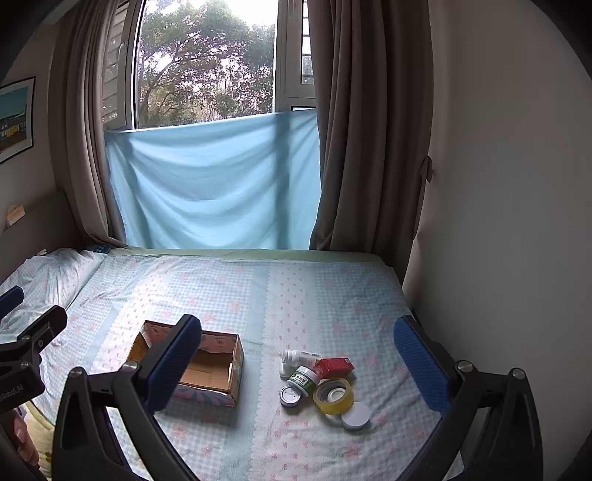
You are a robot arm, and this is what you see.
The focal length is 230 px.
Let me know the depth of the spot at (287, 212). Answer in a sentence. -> The picture puts the spot at (287, 212) at a depth of 119.5 centimetres.
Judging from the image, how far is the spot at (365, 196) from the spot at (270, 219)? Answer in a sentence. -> Measured point to point, the spot at (365, 196) and the spot at (270, 219) are 52.9 centimetres apart.
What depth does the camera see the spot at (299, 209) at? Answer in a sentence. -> The estimated depth of the spot at (299, 209) from the camera is 118.7 centimetres.
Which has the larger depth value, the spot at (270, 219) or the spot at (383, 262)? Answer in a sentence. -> Comparing the spot at (383, 262) and the spot at (270, 219), the more distant object is the spot at (270, 219).
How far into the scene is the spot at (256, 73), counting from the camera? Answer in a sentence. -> The camera sees the spot at (256, 73) at a depth of 83.1 centimetres.
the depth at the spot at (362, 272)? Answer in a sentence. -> Relative to the camera, the spot at (362, 272) sits at a depth of 92.1 centimetres.
